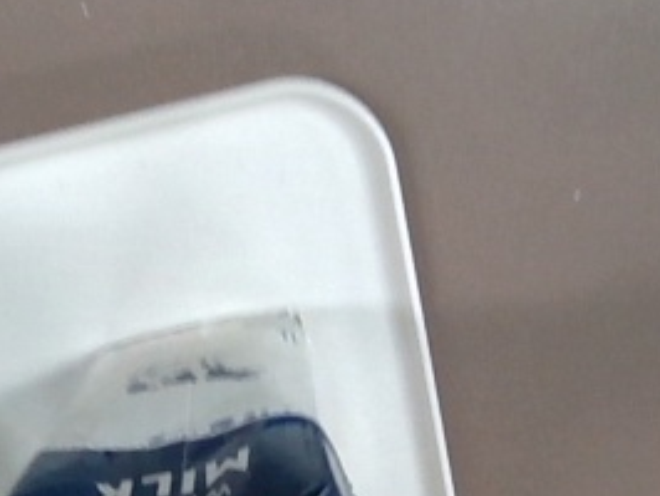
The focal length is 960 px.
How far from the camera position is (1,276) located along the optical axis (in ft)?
1.04

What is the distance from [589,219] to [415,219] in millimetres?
60

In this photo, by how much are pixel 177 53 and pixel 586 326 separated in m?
0.17

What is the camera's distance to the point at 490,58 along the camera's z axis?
0.33 meters

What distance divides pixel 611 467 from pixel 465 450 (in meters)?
0.06

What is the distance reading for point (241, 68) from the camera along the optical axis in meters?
0.32

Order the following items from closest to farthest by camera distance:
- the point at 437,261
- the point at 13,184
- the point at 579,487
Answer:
the point at 13,184
the point at 437,261
the point at 579,487

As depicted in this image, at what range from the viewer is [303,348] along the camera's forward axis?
1.078 feet

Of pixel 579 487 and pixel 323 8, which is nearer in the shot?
pixel 323 8

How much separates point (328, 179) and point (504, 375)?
97 millimetres

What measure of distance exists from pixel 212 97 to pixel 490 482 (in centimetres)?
17.2

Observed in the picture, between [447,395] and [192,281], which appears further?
[447,395]

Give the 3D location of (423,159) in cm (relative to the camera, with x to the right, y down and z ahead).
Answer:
(3.0, -2.9, 33.0)

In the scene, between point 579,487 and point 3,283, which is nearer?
point 3,283

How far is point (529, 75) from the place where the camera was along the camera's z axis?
0.33m

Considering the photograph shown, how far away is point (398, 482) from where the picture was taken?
343 mm

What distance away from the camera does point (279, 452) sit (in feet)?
0.70

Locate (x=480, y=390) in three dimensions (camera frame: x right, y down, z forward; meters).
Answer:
(0.054, 0.052, 0.348)

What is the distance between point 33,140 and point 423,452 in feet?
0.56

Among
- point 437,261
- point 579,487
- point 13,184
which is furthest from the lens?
point 579,487

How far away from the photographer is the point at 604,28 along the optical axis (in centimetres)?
32.9

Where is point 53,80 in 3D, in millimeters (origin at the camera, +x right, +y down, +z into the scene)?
(-90, -54, 312)

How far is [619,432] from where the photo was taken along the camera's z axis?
35.7 cm
